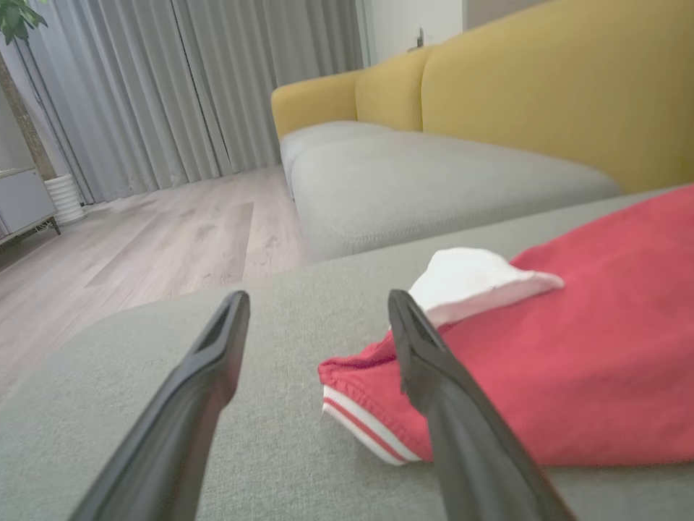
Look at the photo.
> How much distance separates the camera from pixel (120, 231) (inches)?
88.0
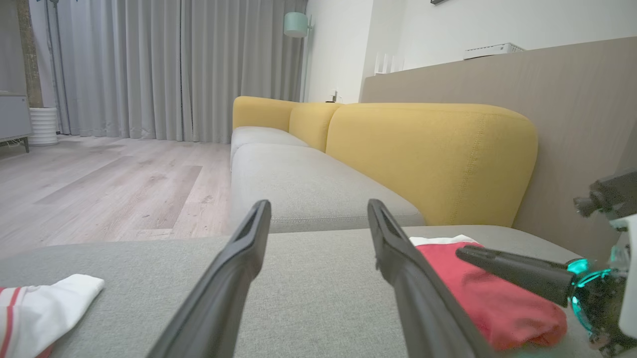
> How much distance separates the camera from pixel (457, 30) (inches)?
53.0
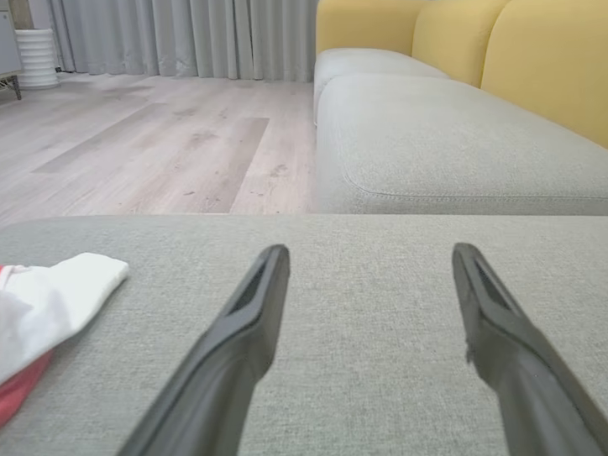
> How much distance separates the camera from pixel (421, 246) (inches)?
13.1
